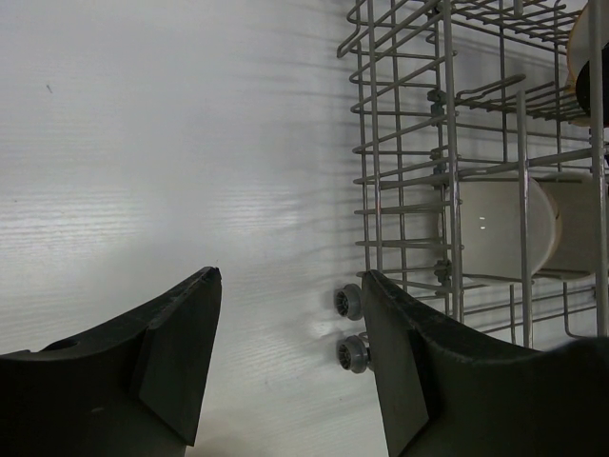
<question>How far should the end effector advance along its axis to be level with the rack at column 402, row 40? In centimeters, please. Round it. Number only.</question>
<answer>24</answer>
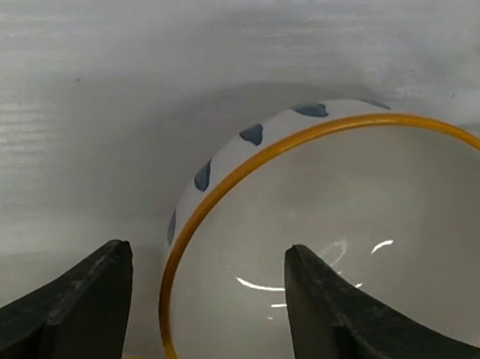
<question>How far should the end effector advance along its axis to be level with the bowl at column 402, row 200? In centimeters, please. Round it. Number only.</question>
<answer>4</answer>
